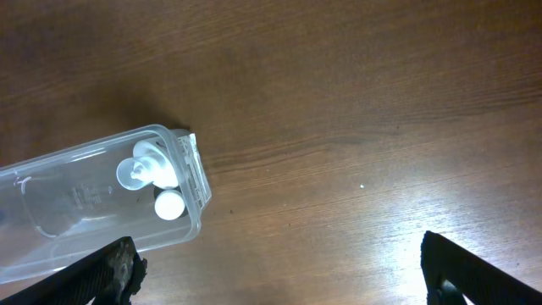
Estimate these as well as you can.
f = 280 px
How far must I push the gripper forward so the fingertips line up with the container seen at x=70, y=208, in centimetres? 27.0 cm
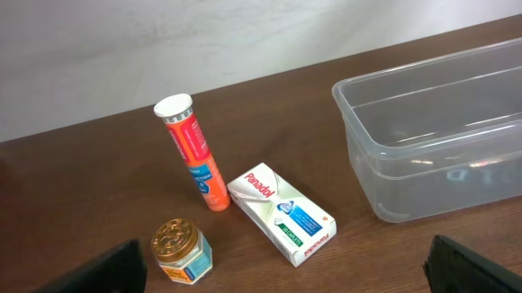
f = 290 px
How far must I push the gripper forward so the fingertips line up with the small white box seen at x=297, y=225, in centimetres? 13.9 cm
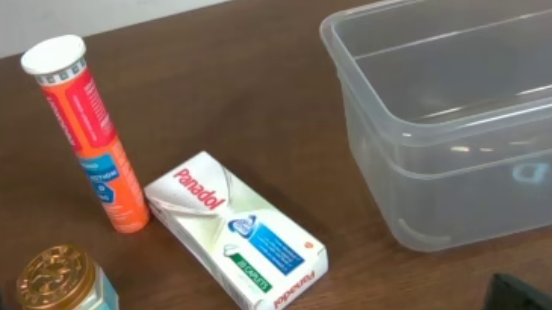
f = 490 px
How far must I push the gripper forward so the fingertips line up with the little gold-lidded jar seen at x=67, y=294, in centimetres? 11.1 cm
